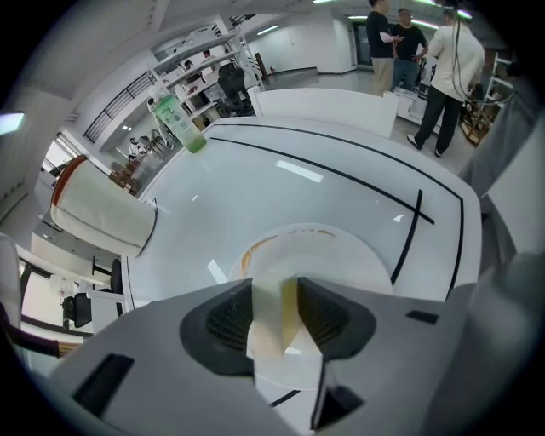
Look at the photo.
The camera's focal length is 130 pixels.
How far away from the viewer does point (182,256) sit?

Roughly 16.8 cm.

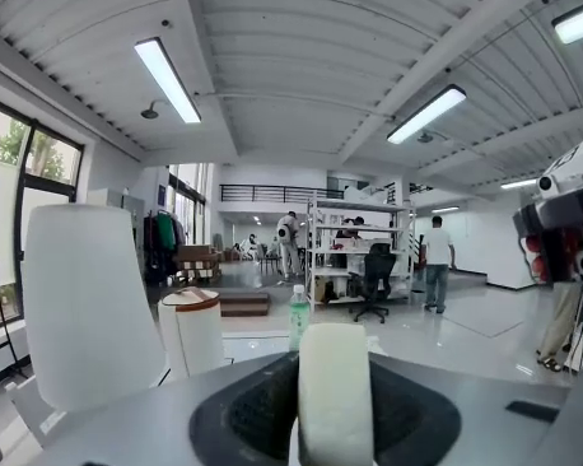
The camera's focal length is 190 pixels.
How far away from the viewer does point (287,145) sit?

Roughly 344.5 cm.

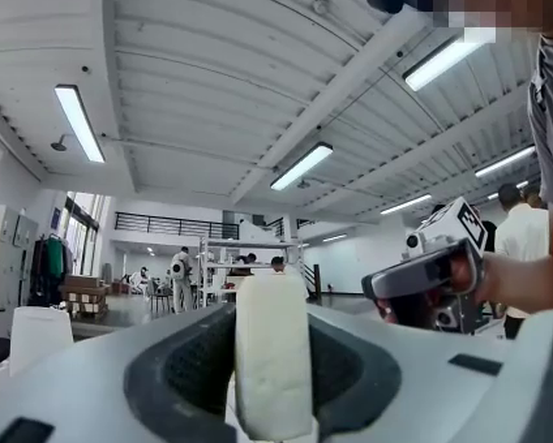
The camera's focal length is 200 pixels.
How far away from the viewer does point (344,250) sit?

Roughly 622.0 cm.

